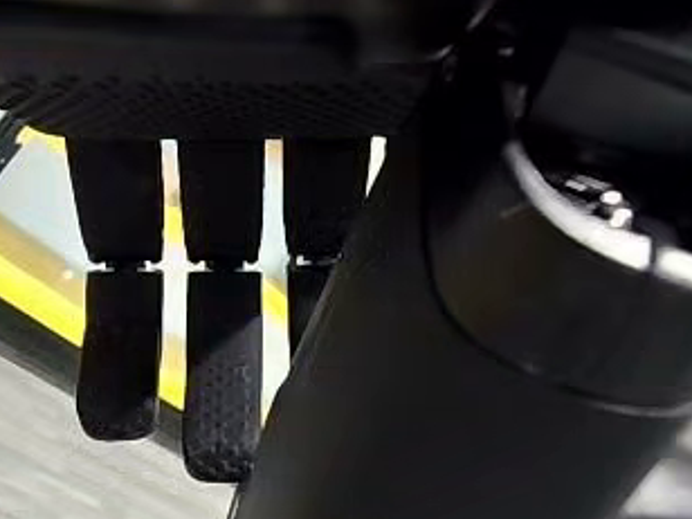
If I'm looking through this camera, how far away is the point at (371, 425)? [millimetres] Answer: 86
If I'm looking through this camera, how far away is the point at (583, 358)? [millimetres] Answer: 74
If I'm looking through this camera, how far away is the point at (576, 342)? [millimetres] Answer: 73
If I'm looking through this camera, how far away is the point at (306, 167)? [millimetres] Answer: 151
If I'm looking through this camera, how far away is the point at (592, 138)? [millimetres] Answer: 74
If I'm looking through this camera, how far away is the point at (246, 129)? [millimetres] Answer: 134
